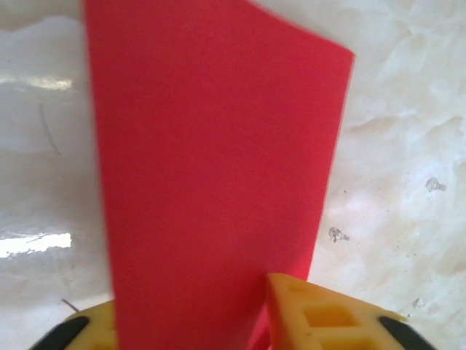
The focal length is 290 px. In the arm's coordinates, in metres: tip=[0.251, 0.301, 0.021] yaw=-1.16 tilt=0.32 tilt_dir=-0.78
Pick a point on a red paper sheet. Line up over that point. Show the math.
Red paper sheet: pixel (219, 98)
Spot straight below the gripper: (231, 277)
Gap right in the image ≈ -0.002 m
Gap up in the image ≈ 0.059 m
Image right, in the arm's axes = (cos(yaw), sin(yaw)) = (cos(-1.16), sin(-1.16)) = (0.399, -0.917)
Image up, in the arm's axes = (-sin(yaw), cos(yaw)) = (0.917, 0.399)
Move = gap right * image right + gap up * image up = -0.002 * (0.399, -0.917) + 0.059 * (0.917, 0.399) = (0.053, 0.025) m
Target = tip + move = (0.251, 0.301) + (0.053, 0.025) = (0.304, 0.326) m
Distance to move = sqrt(0.053^2 + 0.025^2) = 0.059 m
Lined up already (within 0.02 m)? 0.059 >= 0.02, so no
